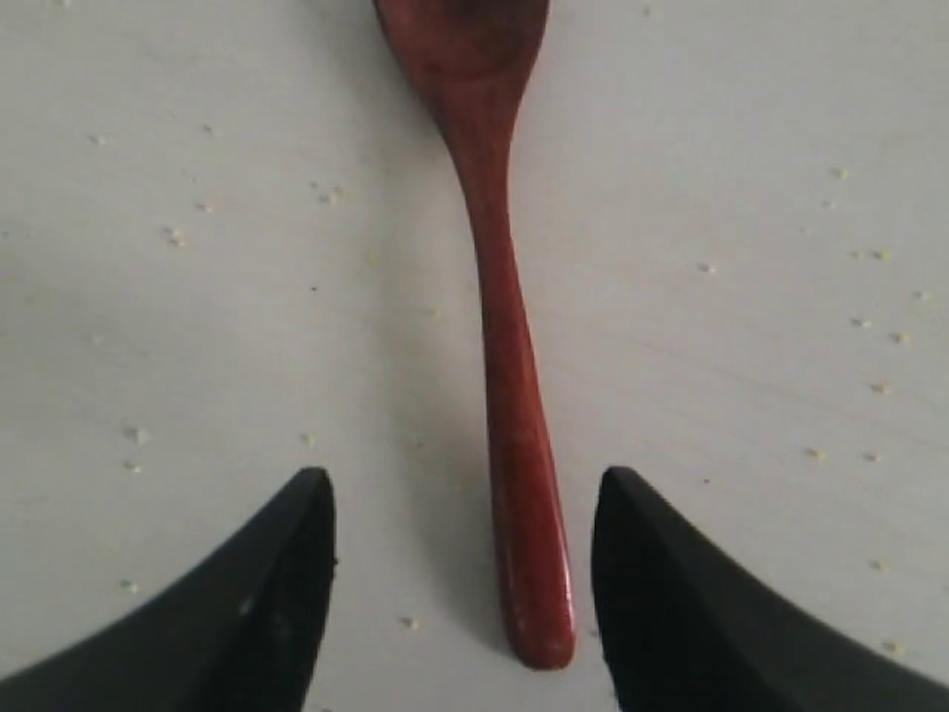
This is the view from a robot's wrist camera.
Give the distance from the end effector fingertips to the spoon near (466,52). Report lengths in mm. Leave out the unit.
100
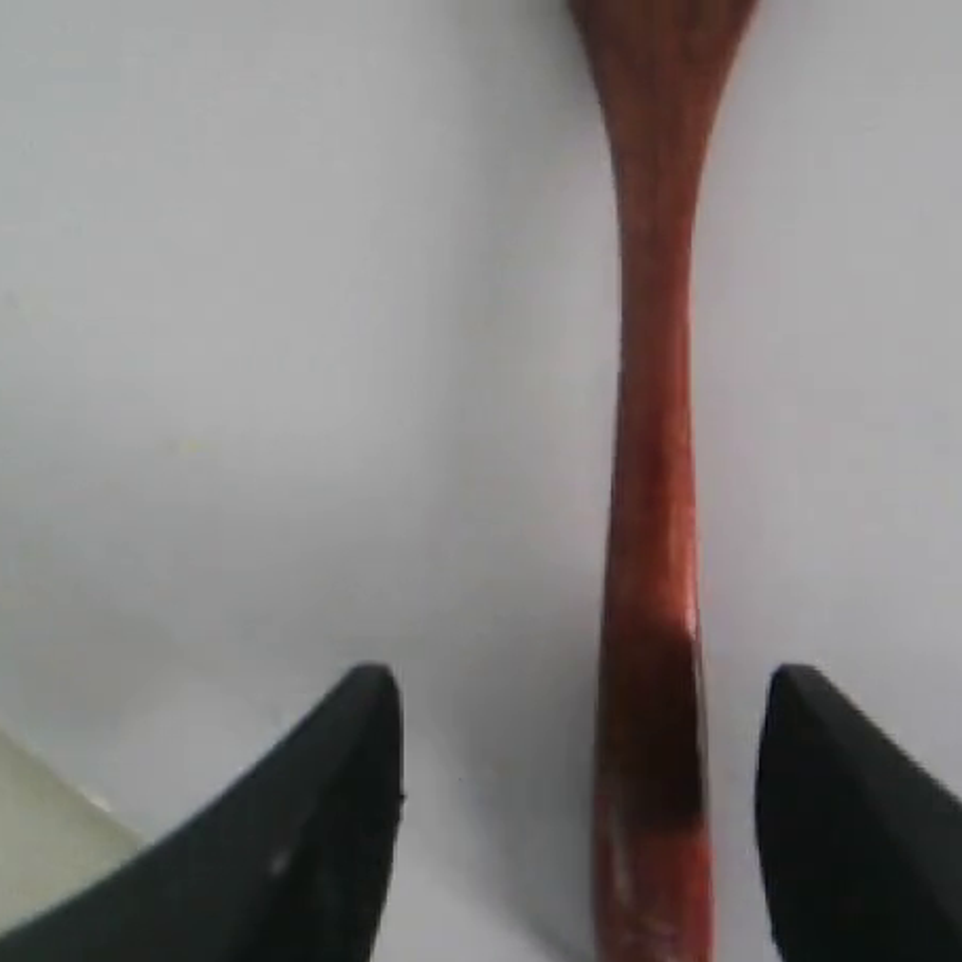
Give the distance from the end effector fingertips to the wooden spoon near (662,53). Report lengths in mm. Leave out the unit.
81
